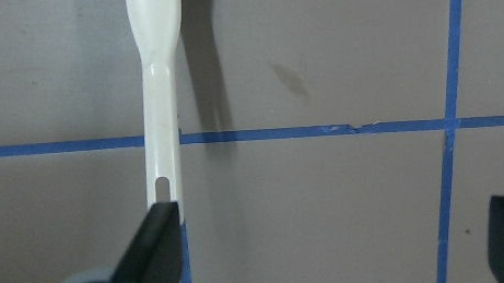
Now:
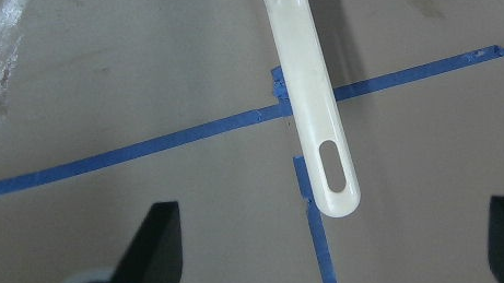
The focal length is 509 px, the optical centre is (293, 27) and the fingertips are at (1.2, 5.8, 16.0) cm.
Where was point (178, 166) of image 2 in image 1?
[77, 166]
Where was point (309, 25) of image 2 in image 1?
[169, 90]
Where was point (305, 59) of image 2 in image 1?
[160, 114]
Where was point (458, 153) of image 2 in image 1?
[305, 204]
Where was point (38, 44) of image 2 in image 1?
out of view
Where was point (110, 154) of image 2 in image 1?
[28, 146]
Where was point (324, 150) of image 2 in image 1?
[159, 183]
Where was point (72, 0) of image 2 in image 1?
[17, 28]
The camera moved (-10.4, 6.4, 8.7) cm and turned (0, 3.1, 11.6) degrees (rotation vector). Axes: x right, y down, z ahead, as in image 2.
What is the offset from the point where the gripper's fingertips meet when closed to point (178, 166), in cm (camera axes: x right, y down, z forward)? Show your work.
Match in image 1: (77, 166)
Lens distortion: small
With the camera's turn undone = (77, 166) rotated by (0, -3.1, -11.6) degrees = (77, 214)
Disparity in x = 77 - 178 = -101 px
Pixels from centre = 77 - 293 = -216 px
Depth = (focal length * move right - pixels from centre * move ahead) / disparity = (509 * (-10.4) - (-216) * 8.7) / (-101) = (-5293.6 - (-1879.2)) / (-101) = -3414.4 / (-101) = 33.8 cm
Right of the camera = (x - centre x) * depth / focal length = (178 - 293) * 33.8 / 509 = -7.6 cm
Down from the camera = (y - centre y) * depth / focal length = (166 - 27) * 33.8 / 509 = 9.2 cm
From the fingertips = (right, down, depth) - fingertips = (-7.6, 9.2, 33.8) - (1.2, 5.8, 16.0) = (-8.8, 3.4, 17.8) cm
Between the fingers? no
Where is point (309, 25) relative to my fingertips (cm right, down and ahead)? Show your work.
Match in image 1: (169, 90)
Lens distortion: small
With the camera's turn undone = (169, 90) rotated by (0, -3.1, -11.6) degrees = (155, 118)
Disparity in x = 155 - 309 = -154 px
Pixels from centre = 155 - 293 = -138 px
Depth = (focal length * move right - pixels from centre * move ahead) / disparity = (509 * (-10.4) - (-138) * 8.7) / (-154) = (-5293.6 - (-1200.6)) / (-154) = -4093 / (-154) = 26.6 cm
Right of the camera = (x - centre x) * depth / focal length = (309 - 293) * 26.6 / 509 = 0.8 cm
Down from the camera = (y - centre y) * depth / focal length = (25 - 27) * 26.6 / 509 = -0.1 cm
From the fingertips = (right, down, depth) - fingertips = (0.8, -0.1, 26.6) - (1.2, 5.8, 16.0) = (-0.4, -5.9, 10.6) cm
Between the fingers? no
